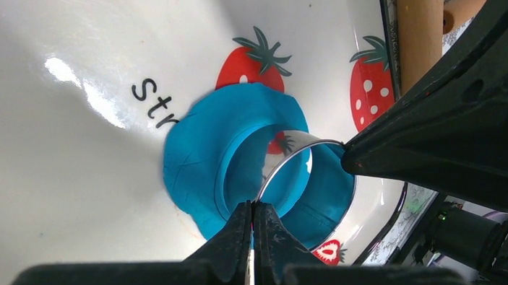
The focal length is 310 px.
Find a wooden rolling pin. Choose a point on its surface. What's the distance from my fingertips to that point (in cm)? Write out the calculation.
Where the fingertips would meet: pixel (257, 209), depth ≈ 14.9 cm
Wooden rolling pin: pixel (429, 14), depth ≈ 22.5 cm
Forward = object depth − fingertip depth = 22.5 − 14.9 = 7.6 cm
Right of the fingertips ≈ 12.5 cm
Down from the fingertips ≈ -13.4 cm
Total distance = √(forward² + right² + down²) = √(7.6² + 12.5² + (-13.4)²) = 19.8 cm
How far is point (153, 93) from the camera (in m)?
0.141
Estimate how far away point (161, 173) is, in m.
0.155
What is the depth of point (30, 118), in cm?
11.6
